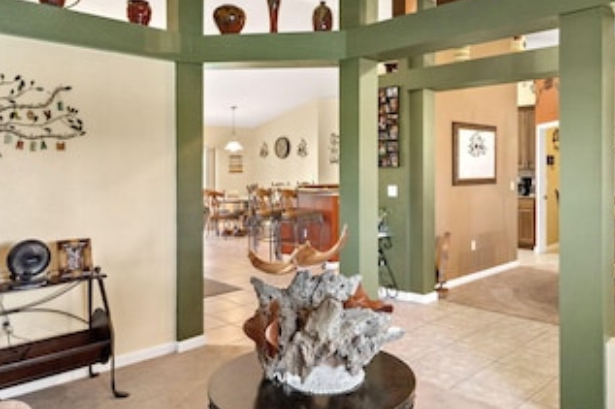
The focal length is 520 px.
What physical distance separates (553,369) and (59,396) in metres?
3.28

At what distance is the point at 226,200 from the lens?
11.1 metres

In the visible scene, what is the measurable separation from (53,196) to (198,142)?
3.68 feet

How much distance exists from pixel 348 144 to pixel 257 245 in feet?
18.9

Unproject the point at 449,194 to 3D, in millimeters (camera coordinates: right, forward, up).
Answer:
(1669, 5910, 120)

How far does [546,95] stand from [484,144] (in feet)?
8.50

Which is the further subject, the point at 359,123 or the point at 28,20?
the point at 359,123

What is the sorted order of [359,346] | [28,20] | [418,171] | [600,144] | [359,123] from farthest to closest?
[418,171] > [359,123] > [28,20] > [600,144] > [359,346]

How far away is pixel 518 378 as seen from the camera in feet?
11.3

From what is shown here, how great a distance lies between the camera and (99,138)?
373 centimetres

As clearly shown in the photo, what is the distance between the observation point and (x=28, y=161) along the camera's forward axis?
344cm

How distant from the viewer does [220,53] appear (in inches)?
156

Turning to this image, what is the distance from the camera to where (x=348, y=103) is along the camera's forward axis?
401 centimetres

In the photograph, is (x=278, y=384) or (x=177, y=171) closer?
(x=278, y=384)

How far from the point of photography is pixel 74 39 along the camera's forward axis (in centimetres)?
351

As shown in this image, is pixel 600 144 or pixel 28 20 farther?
pixel 28 20

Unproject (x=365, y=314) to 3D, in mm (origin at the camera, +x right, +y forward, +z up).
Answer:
(256, 2199, -465)

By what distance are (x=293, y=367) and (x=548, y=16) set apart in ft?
7.56

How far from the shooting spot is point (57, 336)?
3.54 meters

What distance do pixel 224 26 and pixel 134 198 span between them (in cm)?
153

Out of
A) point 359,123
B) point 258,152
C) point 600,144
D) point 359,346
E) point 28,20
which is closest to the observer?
point 359,346

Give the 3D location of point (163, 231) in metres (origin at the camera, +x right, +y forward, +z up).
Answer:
(-1.09, 4.09, -0.20)

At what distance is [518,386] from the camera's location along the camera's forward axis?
3.32 meters
